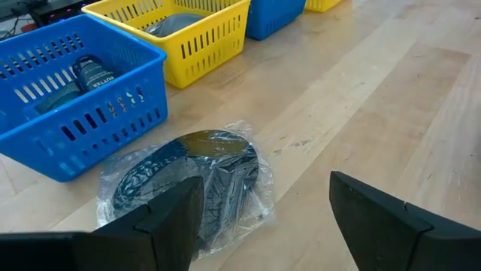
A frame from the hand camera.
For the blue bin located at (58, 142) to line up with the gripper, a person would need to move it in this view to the right.
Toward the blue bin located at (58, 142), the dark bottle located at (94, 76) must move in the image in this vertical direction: down.
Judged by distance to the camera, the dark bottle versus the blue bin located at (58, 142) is farther.
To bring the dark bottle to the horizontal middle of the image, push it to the right.
